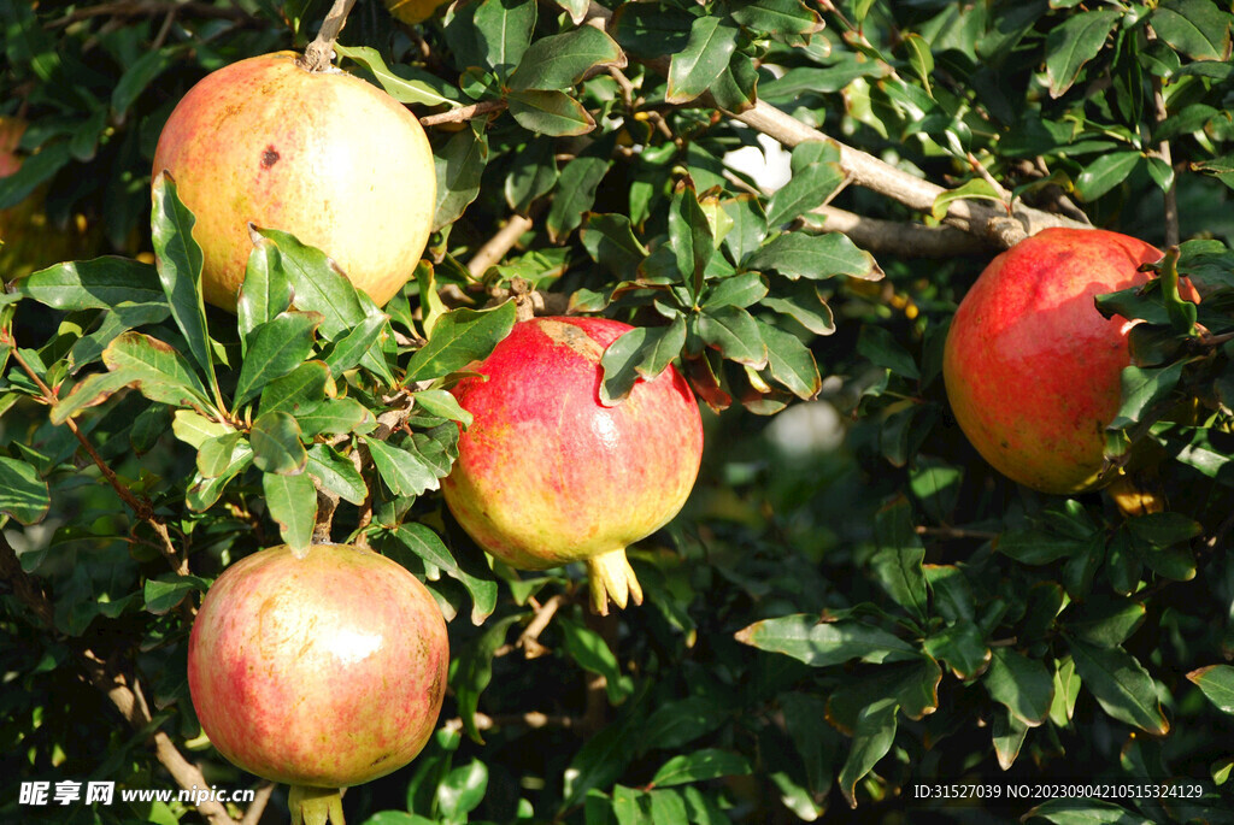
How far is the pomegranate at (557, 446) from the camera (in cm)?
196.4
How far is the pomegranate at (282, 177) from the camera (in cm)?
193.7
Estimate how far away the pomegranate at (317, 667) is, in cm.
192.4
